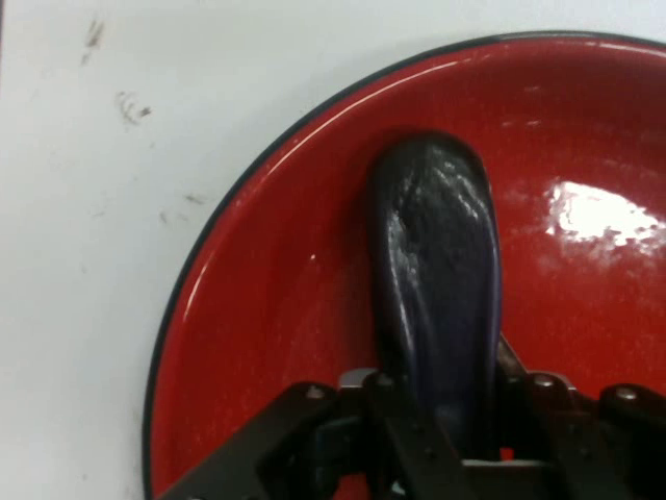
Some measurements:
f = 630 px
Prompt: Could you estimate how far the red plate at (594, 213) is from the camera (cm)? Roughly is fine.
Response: Approx. 21 centimetres.

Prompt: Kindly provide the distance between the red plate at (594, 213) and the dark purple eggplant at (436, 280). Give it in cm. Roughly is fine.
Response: Approx. 8 centimetres.

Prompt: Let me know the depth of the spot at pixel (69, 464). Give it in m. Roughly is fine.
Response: Approx. 0.22 metres.

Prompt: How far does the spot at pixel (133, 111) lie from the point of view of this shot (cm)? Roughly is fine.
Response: Approx. 23 centimetres.

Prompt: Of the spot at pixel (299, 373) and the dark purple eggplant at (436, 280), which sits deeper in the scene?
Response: The spot at pixel (299, 373).

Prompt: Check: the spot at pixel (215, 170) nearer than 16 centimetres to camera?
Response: No.

